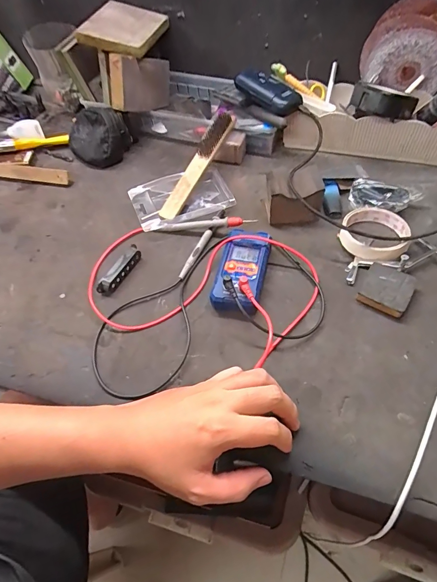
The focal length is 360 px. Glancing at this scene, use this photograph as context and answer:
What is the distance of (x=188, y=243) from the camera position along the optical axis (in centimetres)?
49.8

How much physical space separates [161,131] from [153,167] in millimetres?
97

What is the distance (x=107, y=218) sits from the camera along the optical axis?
54.5cm

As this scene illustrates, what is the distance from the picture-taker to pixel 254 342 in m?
0.408

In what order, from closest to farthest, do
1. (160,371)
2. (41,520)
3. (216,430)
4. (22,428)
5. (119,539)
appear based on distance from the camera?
(216,430), (22,428), (160,371), (41,520), (119,539)

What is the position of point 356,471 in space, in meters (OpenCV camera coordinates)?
(0.129, 0.170, 0.319)

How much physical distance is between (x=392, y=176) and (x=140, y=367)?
1.567ft

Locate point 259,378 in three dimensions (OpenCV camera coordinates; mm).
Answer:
(38, 81, 325)

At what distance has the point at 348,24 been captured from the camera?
1.721 ft

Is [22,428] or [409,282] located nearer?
[22,428]

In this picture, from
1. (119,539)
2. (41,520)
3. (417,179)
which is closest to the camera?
(41,520)

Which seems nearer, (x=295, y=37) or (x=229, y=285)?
(x=229, y=285)

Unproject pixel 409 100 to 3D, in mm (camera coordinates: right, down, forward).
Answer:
(265, -260, 502)

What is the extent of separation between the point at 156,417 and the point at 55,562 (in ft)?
1.069

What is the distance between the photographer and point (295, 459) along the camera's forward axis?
33.2 cm

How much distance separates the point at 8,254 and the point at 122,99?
283mm

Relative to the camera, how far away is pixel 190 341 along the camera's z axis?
413 millimetres

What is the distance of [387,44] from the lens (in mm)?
531

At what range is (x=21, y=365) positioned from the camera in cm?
41.5

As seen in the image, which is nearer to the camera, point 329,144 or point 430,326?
point 430,326

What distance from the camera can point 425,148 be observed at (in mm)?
553

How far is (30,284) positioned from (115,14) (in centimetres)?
43.1

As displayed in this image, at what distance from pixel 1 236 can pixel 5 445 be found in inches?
12.97
